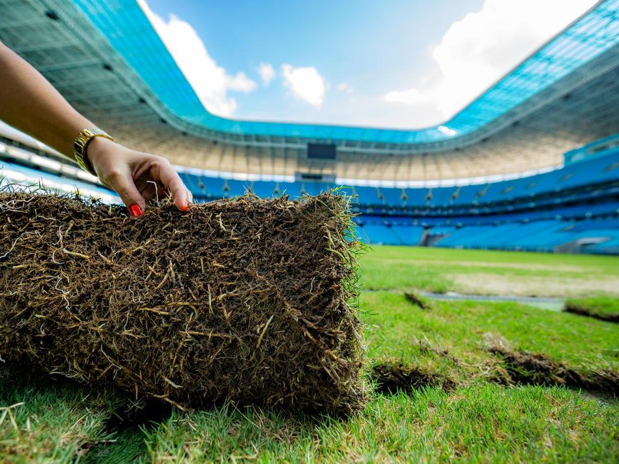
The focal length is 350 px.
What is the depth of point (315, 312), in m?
0.353
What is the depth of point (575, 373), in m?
0.494
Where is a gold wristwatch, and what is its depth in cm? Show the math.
Pixel: (84, 147)
Endpoints: (81, 167), (93, 127)
Size in pixels = sqrt((93 - 81)^2 + (167 - 127)^2) = 42 px
Actual size ≈ 5.5 cm
Depth = focal length * actual size / size in pixels = 350 * 5.5 / 42 = 45.8 cm
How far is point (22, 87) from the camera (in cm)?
41.4
